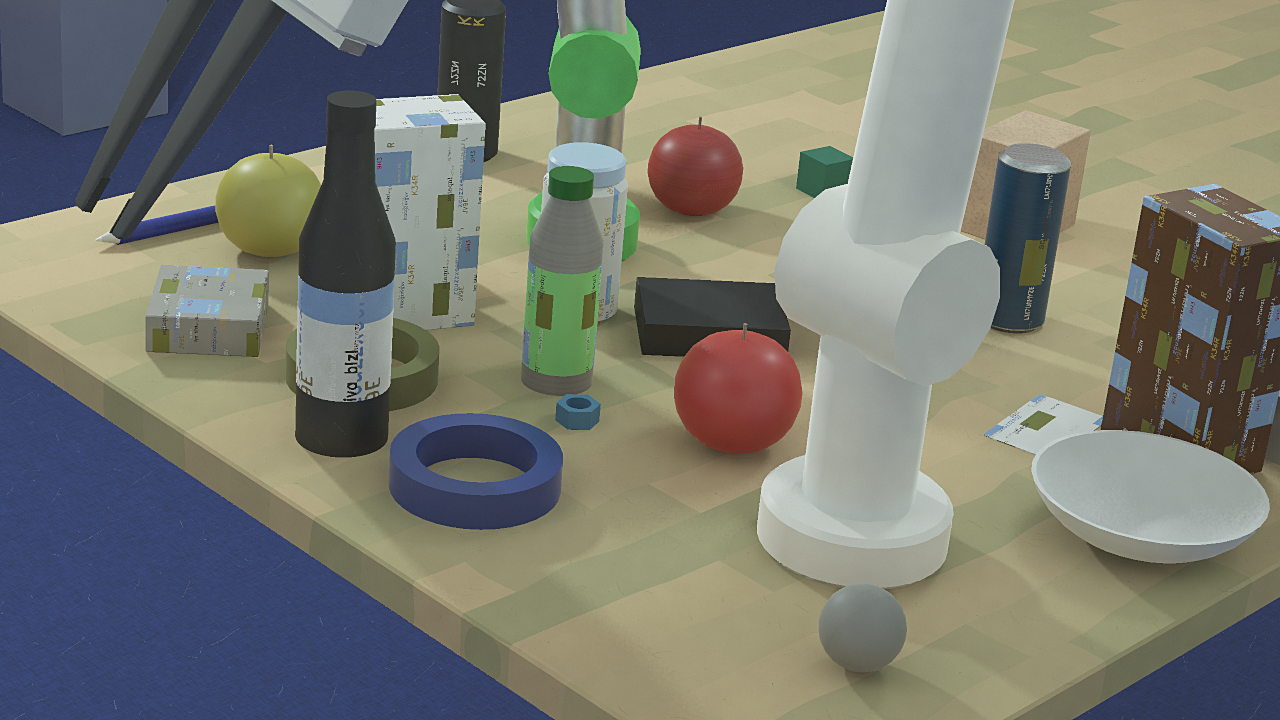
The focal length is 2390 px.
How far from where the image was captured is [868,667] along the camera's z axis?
1.328 m

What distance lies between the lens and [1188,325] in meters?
1.553

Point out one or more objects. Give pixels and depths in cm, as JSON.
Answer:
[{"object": "can", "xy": [1026, 231], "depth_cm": 174.1}, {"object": "box", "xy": [703, 312], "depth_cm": 170.8}]

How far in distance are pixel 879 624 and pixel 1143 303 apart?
0.382 m

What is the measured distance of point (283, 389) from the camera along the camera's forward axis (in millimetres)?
1603

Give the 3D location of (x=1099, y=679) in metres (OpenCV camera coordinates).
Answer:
(0.265, 0.184, 1.376)

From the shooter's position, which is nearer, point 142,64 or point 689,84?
point 142,64

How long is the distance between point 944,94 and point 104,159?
0.507m

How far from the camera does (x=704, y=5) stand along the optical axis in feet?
16.493

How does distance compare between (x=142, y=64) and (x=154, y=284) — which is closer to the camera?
(x=142, y=64)

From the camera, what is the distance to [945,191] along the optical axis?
4.425ft

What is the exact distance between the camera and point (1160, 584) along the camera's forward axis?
4.797 ft

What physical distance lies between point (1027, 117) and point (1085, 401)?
0.363 m

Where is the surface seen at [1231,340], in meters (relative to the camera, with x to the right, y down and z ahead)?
(0.380, -0.013, 1.534)

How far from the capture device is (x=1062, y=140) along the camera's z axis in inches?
75.72

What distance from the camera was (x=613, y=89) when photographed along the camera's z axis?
5.804 ft

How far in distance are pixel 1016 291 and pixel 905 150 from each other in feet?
1.469

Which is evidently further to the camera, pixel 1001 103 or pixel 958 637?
pixel 1001 103
